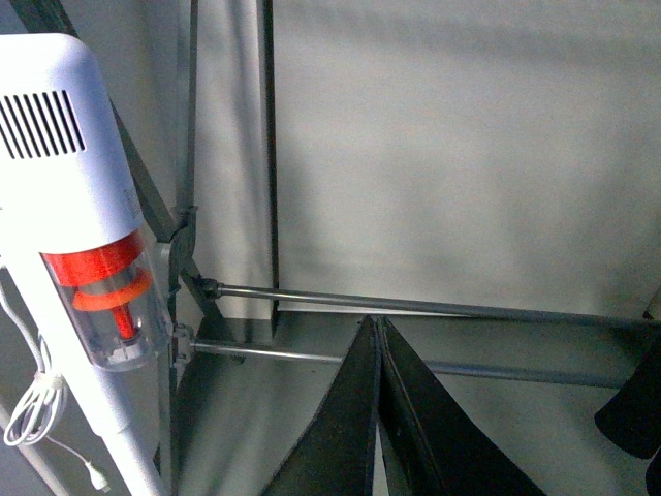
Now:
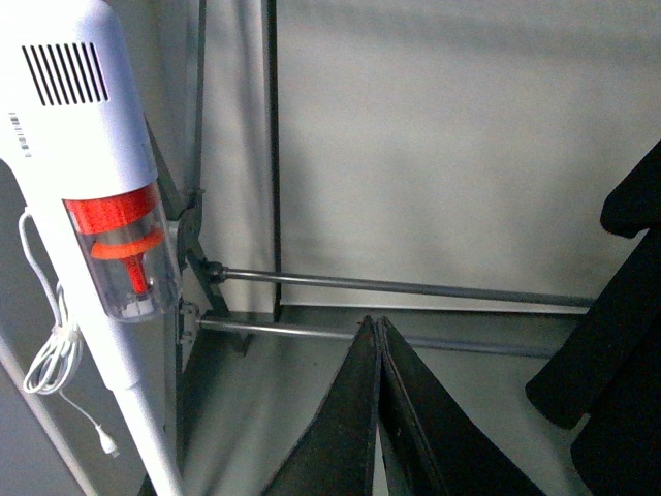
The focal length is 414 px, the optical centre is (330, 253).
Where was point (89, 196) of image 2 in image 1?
[69, 250]
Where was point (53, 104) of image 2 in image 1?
[23, 157]
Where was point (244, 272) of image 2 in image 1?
[240, 288]
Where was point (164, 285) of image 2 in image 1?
[154, 326]
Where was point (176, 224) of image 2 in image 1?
[168, 246]
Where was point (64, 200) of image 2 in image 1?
[42, 254]
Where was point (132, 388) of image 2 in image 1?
[121, 432]
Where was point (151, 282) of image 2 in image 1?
[139, 325]
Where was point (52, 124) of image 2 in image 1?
[26, 177]
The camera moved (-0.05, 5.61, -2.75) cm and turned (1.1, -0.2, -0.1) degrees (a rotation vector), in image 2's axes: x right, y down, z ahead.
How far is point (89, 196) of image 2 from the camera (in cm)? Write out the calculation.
Same point in image 1: (69, 250)
Lens distortion: small
With the camera's turn undone = (69, 250) rotated by (-1.1, 0.2, 0.1) degrees = (71, 257)
Parallax in y = 257 − 196 = 61 px
Pixels from centre = 257 − 253 = 4 px
Depth = (focal length × move down − pixels from centre × move ahead) / parallax = (414 × 5.61 − 4 × (-2.75)) / 61 = (2322.54 − (-11)) / 61 = 2333.54 / 61 = 38.3 cm
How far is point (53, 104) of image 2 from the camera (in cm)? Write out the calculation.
Same point in image 1: (23, 157)
Lens distortion: small
With the camera's turn undone = (23, 157) rotated by (-1.1, 0.2, 0.1) degrees = (27, 165)
Parallax in y = 165 − 104 = 61 px
Pixels from centre = 165 − 253 = -88 px
Depth = (focal length × move down − pixels from centre × move ahead) / parallax = (414 × 5.61 − (-88) × (-2.75)) / 61 = (2322.54 − 242) / 61 = 2080.54 / 61 = 34.1 cm
